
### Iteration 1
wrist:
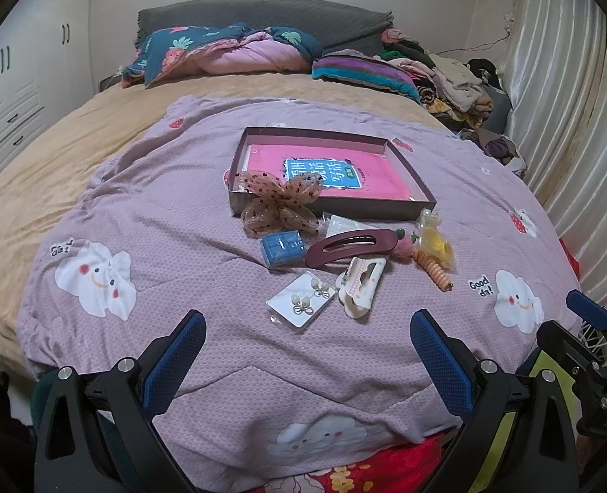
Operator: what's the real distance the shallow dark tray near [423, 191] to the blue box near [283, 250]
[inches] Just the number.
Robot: 10.4
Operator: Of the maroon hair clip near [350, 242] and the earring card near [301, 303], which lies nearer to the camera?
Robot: earring card

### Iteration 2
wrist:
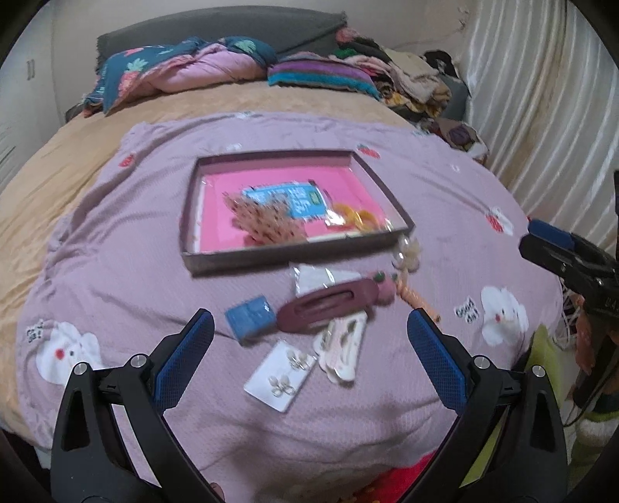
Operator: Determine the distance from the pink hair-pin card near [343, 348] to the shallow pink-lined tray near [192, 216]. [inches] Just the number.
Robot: 10.2
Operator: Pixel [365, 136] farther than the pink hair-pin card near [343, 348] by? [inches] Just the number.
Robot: 15.5
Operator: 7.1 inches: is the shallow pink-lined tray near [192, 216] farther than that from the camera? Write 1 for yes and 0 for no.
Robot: 1
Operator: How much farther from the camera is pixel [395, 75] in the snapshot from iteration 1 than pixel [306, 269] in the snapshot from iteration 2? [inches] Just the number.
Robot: 31.5
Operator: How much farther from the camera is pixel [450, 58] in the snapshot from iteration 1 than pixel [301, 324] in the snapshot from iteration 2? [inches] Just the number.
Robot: 50.4
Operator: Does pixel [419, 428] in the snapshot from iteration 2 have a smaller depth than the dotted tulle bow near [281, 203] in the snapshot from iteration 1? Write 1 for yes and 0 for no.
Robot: 1
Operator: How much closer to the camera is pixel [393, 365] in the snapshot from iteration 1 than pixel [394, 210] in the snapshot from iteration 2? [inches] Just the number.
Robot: 5.3
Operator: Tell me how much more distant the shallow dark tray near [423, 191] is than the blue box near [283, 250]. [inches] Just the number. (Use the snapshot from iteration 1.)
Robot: 4.4
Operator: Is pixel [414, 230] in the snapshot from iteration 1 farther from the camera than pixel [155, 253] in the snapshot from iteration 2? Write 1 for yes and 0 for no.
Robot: 1
